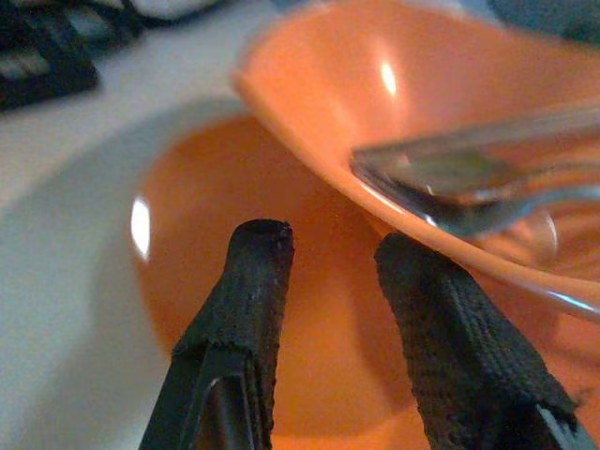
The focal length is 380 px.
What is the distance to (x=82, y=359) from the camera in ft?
0.421

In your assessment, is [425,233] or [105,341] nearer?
[425,233]

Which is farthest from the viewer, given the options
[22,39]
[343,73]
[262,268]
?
[22,39]

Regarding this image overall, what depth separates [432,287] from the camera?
7.2 cm

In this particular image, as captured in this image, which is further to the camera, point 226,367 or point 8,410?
point 8,410

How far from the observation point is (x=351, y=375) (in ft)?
0.400

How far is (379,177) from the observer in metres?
0.144

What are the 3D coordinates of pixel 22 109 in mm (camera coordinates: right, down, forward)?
(-165, -70, 219)

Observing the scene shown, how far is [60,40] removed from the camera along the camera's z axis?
0.734 ft

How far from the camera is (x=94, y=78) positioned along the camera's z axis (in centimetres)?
23.6

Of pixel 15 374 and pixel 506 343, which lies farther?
pixel 15 374

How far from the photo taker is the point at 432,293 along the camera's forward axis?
7.1cm

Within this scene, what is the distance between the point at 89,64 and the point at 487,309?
0.265m

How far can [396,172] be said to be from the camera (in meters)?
0.147

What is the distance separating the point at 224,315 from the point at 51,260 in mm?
126

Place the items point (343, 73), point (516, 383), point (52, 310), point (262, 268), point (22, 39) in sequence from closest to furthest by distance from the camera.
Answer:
1. point (516, 383)
2. point (262, 268)
3. point (52, 310)
4. point (343, 73)
5. point (22, 39)

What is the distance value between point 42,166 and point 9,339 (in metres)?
0.096

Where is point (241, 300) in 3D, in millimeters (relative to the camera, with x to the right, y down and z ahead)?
(-11, 13, 66)

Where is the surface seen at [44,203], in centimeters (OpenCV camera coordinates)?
(-12.0, -1.1, 17.3)

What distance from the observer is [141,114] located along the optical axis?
222mm

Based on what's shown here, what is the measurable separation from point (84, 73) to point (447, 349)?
0.260 meters

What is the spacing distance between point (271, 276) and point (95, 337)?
0.305ft

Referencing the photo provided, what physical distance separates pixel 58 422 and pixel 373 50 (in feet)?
0.668
